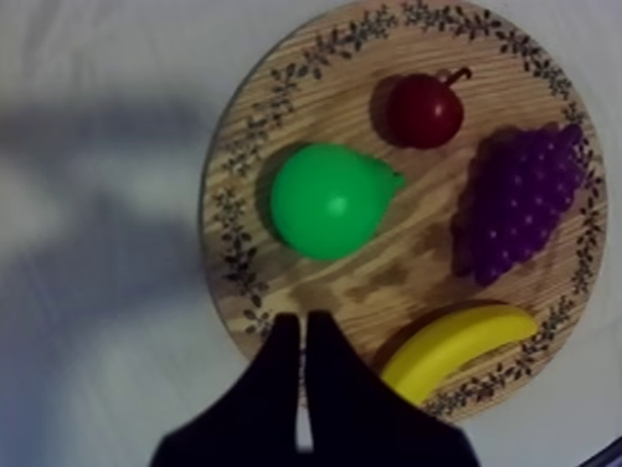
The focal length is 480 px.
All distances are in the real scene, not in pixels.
Operator: I'm wondering how far point (x=414, y=189) is from point (x=565, y=20). A rough figure will do.
Robot: 8 inches
Operator: Report the depth value at point (x=491, y=196). A rough figure will do.
Robot: 12 inches
Operator: More than 8 inches between the camera and point (x=590, y=237)?
Robot: Yes
Operator: Does the camera see point (x=507, y=276) from a shorter distance than point (x=401, y=380)?
Robot: No
Operator: What's the depth to point (x=414, y=189)? A rough figure will do.
Robot: 13 inches
